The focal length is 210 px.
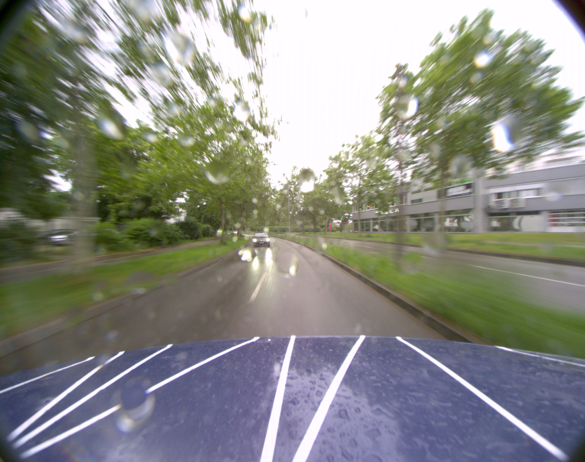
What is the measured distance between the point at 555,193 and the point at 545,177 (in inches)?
89.7

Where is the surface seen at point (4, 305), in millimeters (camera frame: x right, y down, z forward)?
(-6407, 1604, 4556)

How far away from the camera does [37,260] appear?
1061 cm

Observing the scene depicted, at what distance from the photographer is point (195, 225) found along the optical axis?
1218 inches

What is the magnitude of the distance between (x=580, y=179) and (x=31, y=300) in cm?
4561

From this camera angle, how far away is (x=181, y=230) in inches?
1107

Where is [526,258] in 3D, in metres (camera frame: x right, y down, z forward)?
(10.06, 1.09, 8.89)

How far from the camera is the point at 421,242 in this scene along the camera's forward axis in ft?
55.8

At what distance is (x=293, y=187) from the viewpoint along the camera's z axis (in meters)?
58.8

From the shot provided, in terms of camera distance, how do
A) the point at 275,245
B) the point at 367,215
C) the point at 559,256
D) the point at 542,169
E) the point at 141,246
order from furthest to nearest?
1. the point at 367,215
2. the point at 542,169
3. the point at 275,245
4. the point at 141,246
5. the point at 559,256

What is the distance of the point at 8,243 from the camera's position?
942 centimetres

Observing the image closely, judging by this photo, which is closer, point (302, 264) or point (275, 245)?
point (302, 264)

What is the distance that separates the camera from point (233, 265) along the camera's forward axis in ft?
34.4

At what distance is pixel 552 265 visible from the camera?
7.88 metres

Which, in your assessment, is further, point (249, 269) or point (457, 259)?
point (457, 259)

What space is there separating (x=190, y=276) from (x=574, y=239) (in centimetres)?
2316

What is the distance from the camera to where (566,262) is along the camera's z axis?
7.66m

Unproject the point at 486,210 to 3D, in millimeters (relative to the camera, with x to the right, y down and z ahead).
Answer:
(25092, -2937, 26748)

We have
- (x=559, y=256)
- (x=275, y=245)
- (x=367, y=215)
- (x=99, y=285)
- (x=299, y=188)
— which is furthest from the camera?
(x=299, y=188)

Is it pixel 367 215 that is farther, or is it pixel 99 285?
pixel 367 215

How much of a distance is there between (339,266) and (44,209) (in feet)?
55.4

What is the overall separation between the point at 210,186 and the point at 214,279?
37.1 ft

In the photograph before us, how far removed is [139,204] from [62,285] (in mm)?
22278
